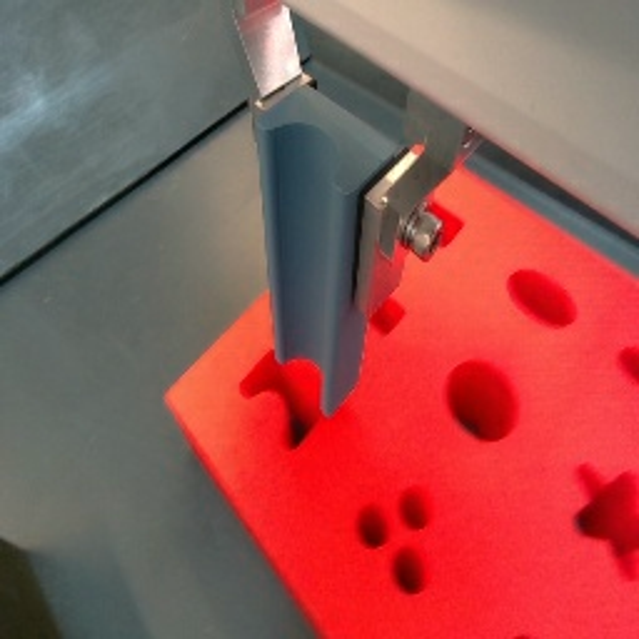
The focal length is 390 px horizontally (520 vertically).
Depth reading at pixel x=448, y=81? Report lengths in meters. Leave out the unit. Answer: 0.071
Could you check which is nearer to the camera, pixel x=532, y=183 or pixel x=443, y=290? Answer: pixel x=443, y=290
Along the viewing direction, how far away is pixel x=348, y=597? Report lengths in meters. Leave out the unit. Answer: 0.160
Find which of pixel x=358, y=180 and pixel x=485, y=250 lies farther from the camera. Answer: pixel x=485, y=250
